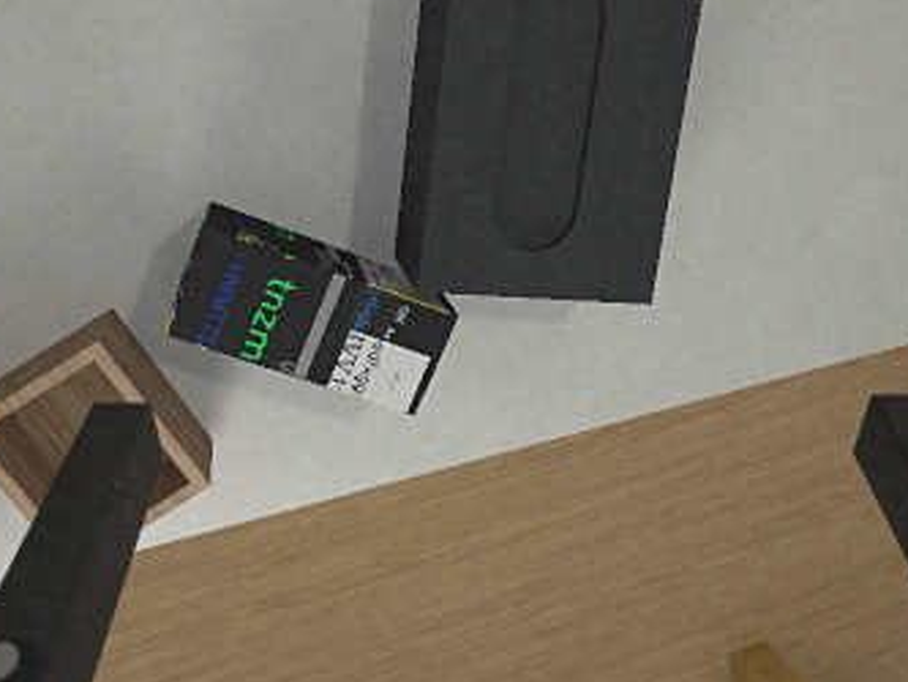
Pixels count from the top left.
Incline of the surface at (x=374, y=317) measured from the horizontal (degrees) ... 0 degrees
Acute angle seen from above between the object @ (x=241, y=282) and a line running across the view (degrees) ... 24 degrees
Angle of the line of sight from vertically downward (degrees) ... 23 degrees
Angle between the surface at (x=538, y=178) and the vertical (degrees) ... 90 degrees
